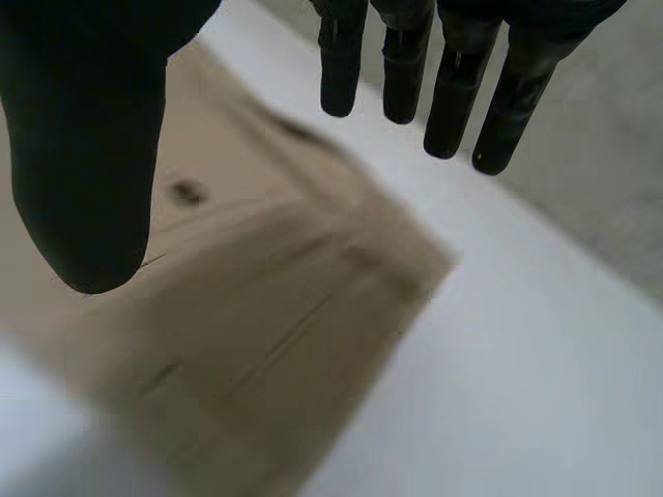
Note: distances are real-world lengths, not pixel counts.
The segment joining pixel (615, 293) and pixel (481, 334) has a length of 11.0 inches.
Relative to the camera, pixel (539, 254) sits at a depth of 20.9 inches.
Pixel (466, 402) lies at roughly 13.7 inches from the camera.
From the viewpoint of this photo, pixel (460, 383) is 14.0 inches away.
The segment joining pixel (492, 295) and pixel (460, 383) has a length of 4.9 inches.
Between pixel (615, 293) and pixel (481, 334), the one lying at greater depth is pixel (615, 293).
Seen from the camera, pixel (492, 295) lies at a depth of 17.3 inches.
